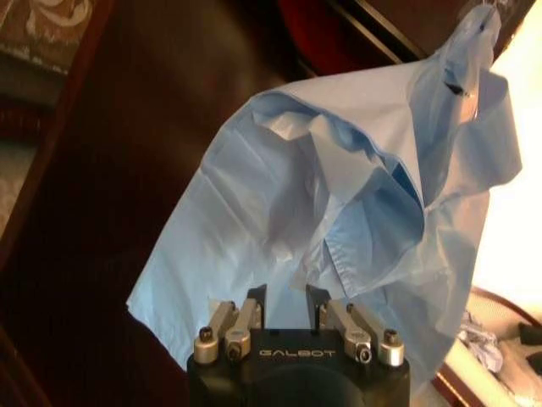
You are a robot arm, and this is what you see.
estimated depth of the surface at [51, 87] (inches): 28
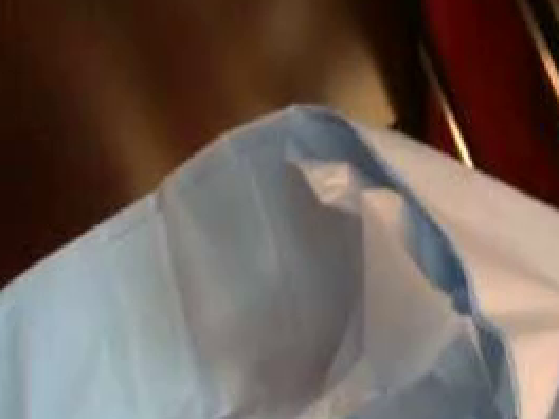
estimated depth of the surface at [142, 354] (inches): 14
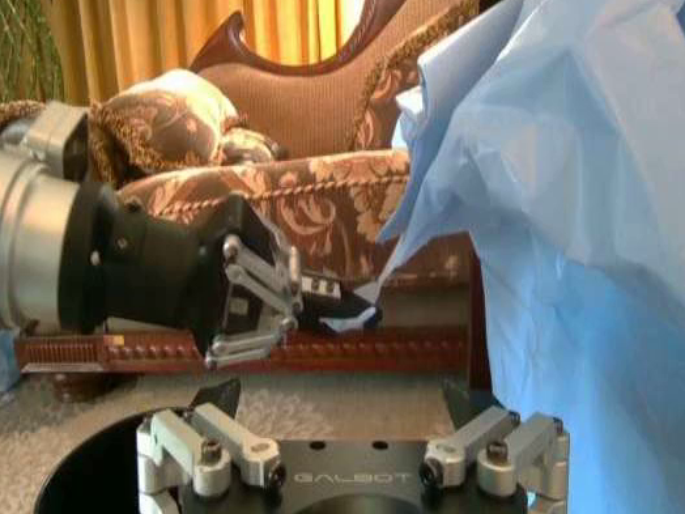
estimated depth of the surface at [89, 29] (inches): 99
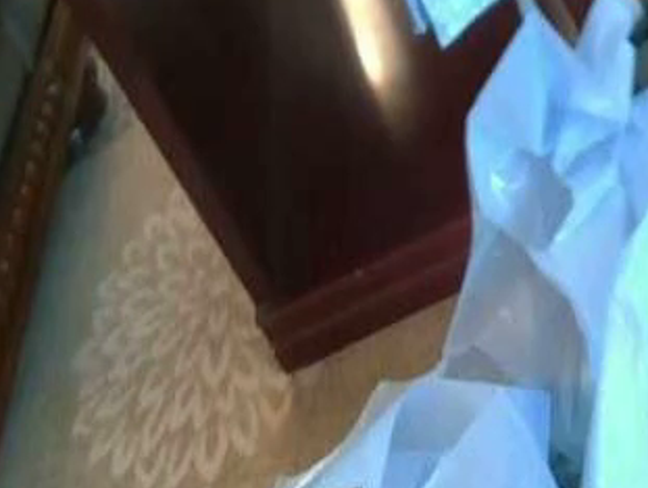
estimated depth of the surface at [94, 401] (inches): 36
